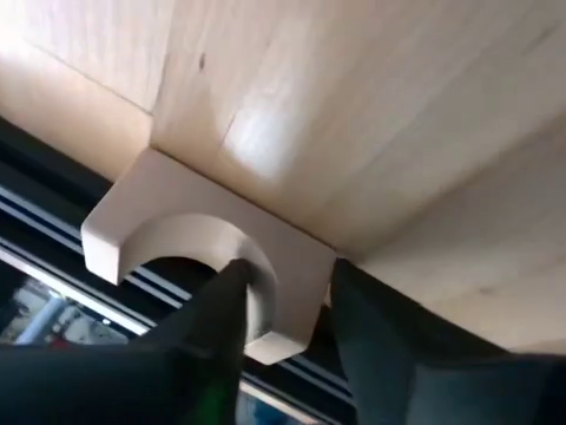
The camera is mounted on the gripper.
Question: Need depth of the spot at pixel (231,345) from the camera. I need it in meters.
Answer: approximately 0.060 meters

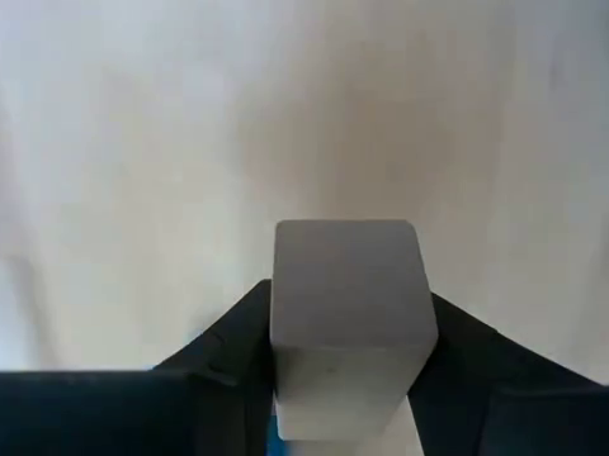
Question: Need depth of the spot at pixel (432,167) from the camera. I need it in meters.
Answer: approximately 0.153 meters

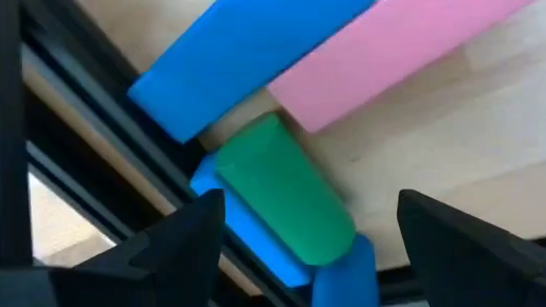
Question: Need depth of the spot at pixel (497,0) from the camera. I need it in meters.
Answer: approximately 0.091 meters

